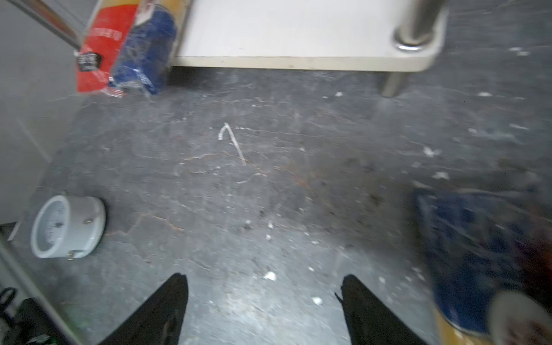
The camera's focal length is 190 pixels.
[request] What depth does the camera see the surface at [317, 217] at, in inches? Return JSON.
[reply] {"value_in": 8.4}
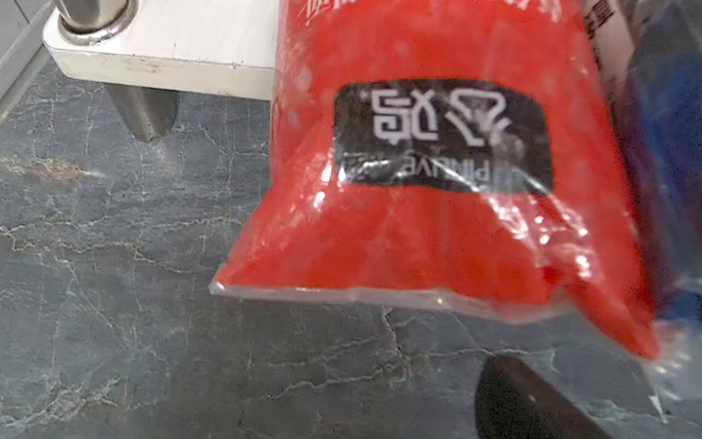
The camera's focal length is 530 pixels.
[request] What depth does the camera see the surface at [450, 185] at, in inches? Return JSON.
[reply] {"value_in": 4.2}
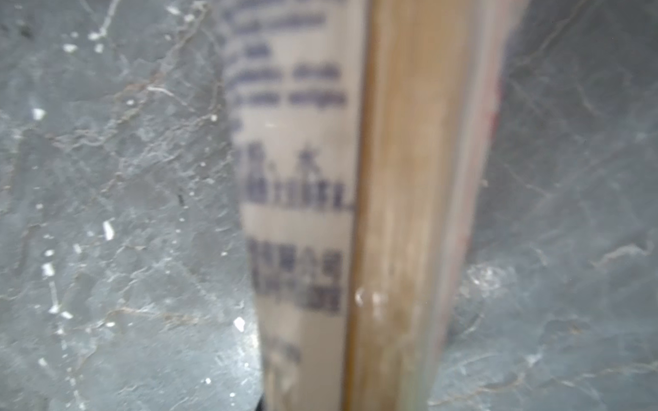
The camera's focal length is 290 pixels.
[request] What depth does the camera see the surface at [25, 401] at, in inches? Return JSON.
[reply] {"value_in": 5.5}
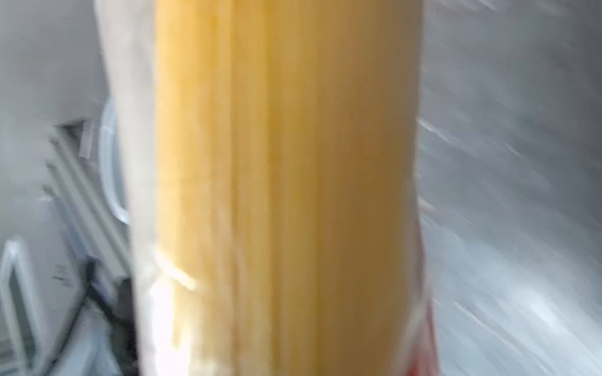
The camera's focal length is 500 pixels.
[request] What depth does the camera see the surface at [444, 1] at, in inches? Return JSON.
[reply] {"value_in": 7.4}
